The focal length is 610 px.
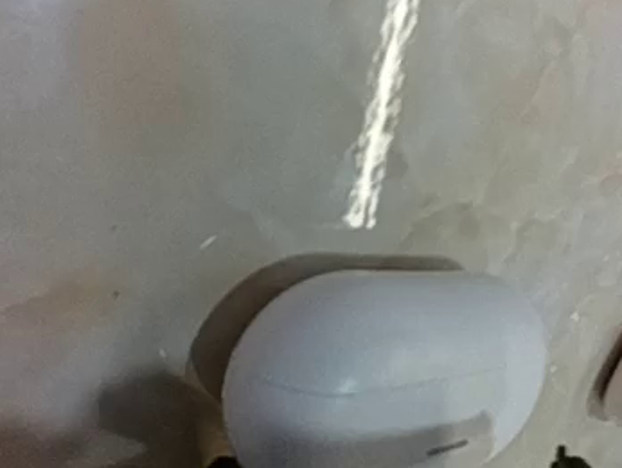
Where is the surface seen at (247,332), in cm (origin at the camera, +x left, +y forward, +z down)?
(0.9, 8.8, 1.4)

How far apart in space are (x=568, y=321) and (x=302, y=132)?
4.36 inches

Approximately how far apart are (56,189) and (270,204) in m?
0.03

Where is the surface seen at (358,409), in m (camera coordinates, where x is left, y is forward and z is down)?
(-0.006, 0.084, 0.025)

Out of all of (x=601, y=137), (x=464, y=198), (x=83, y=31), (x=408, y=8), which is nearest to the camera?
(x=83, y=31)

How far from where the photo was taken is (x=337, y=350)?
0.272 feet

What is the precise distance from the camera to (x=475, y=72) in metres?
0.11

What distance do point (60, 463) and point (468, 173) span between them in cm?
8.9

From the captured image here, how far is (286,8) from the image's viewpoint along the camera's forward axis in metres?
0.08

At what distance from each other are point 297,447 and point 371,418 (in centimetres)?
1.1

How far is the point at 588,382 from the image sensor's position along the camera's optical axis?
18.8 cm

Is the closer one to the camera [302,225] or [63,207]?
[63,207]

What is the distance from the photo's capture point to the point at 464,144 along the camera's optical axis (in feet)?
0.37

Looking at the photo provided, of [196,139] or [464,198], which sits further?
[464,198]

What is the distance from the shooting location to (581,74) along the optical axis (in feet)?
0.41

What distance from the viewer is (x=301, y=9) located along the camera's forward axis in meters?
0.08

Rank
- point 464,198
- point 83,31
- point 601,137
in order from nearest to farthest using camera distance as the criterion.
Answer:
point 83,31, point 464,198, point 601,137

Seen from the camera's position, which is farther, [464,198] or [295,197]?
[464,198]

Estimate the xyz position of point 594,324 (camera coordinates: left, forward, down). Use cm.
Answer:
(-8.7, 17.4, 3.0)

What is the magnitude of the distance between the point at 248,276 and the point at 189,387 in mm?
21

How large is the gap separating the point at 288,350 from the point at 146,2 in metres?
0.05

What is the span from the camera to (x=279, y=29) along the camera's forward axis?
8.2cm

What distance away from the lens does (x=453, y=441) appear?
9.8cm
